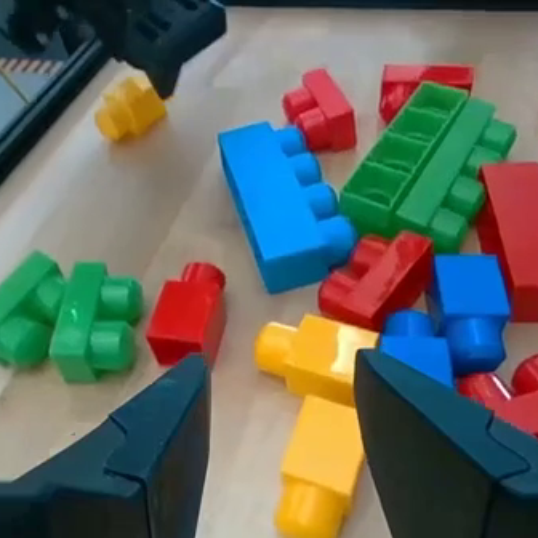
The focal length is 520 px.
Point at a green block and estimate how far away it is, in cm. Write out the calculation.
Pixel: (103, 303)
Opposite edges: (88, 379), (104, 265)
Apparent size = √((104 - 88)² + (379 - 265)²) = 115 px
True size ≈ 6.7 cm
Distance = focal length · true size / apparent size = 520 · 6.7 / 115 = 30.3 cm
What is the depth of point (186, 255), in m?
0.343
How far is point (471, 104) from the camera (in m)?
0.350
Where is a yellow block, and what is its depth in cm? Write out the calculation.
Pixel: (305, 353)
Opposite edges: (301, 393), (323, 318)
Apparent size = √((323 - 301)² + (393 - 318)²) = 78 px
True size ≈ 3.9 cm
Distance = focal length · true size / apparent size = 520 · 3.9 / 78 = 26.0 cm
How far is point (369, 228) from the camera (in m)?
0.306
